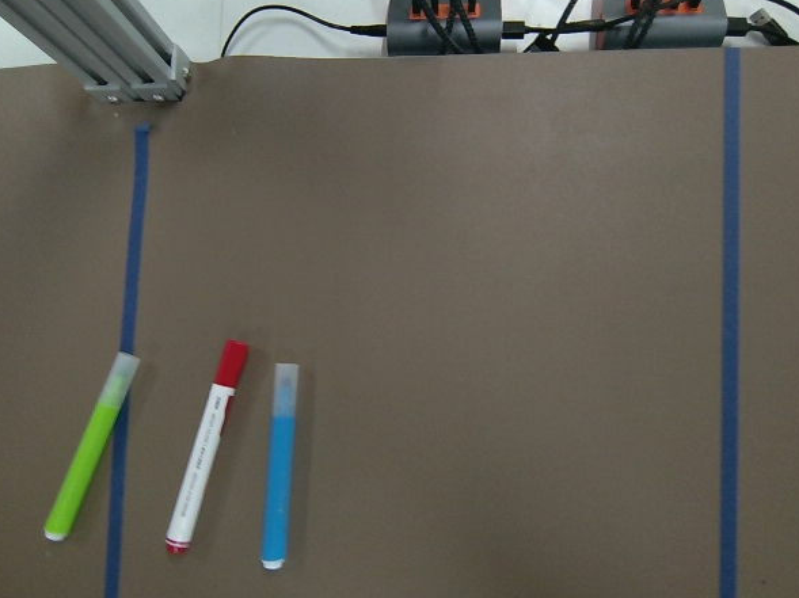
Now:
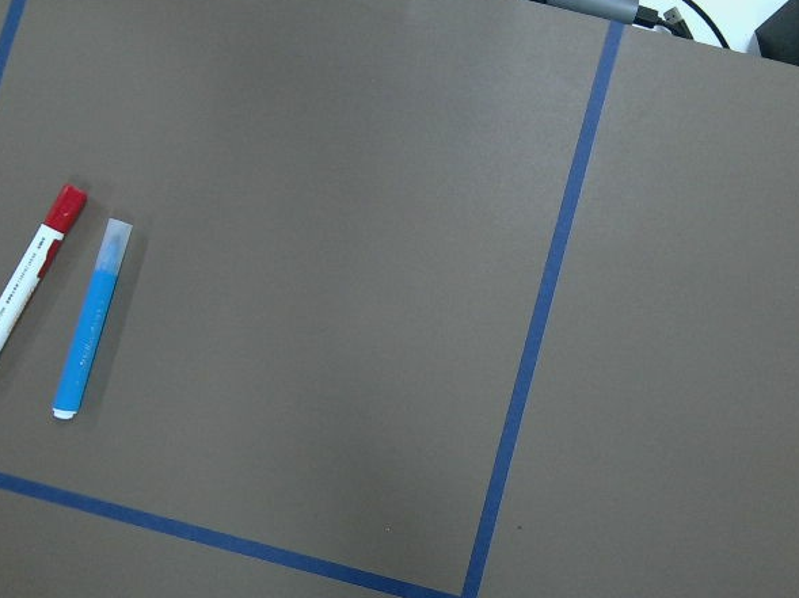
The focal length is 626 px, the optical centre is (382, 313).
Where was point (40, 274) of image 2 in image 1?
[221, 433]
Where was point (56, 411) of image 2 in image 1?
[265, 563]
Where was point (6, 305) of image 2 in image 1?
[197, 470]
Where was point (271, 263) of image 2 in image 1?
[442, 370]
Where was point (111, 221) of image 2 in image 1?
[278, 366]
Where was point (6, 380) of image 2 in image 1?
[208, 542]
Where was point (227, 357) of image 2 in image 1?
[421, 473]
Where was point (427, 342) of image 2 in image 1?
[620, 414]
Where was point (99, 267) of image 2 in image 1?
[277, 413]
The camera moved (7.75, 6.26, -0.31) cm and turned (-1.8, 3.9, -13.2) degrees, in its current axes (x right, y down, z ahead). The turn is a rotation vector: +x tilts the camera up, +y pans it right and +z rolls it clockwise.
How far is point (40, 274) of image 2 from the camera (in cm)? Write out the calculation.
Match in image 1: (221, 433)
Lens distortion: small
Without the rotation = (221, 433) rotated by (1.8, -3.9, 13.2) degrees = (154, 370)
Shift in x = 154 − 40 = 114 px
Pixels from centre = 154 − 382 = -228 px
Depth = (focal length × move right − pixels from centre × move ahead) ÷ shift = (626 × 7.75 − (-228) × (-0.31)) ÷ 114 = (4851.5 − 70.68) ÷ 114 = 4780.82 ÷ 114 = 41.9 cm
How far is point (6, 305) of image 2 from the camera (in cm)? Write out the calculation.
Match in image 1: (197, 470)
Lens distortion: small
Without the rotation = (197, 470) rotated by (1.8, -3.9, 13.2) degrees = (122, 401)
Shift in x = 122 − 6 = 116 px
Pixels from centre = 122 − 382 = -260 px
Depth = (focal length × move right − pixels from centre × move ahead) ÷ shift = (626 × 7.75 − (-260) × (-0.31)) ÷ 116 = (4851.5 − 80.6) ÷ 116 = 4770.9 ÷ 116 = 41.1 cm
